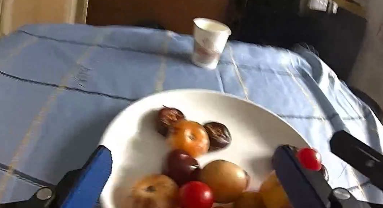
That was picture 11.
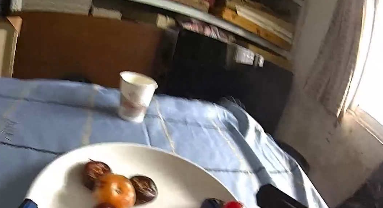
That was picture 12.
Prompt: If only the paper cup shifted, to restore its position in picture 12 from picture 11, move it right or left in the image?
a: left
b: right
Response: a

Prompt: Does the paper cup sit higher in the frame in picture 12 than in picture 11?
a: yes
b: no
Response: b

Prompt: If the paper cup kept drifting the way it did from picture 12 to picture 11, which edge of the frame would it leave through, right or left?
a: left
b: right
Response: b

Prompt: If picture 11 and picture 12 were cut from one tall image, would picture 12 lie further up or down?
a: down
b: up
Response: b

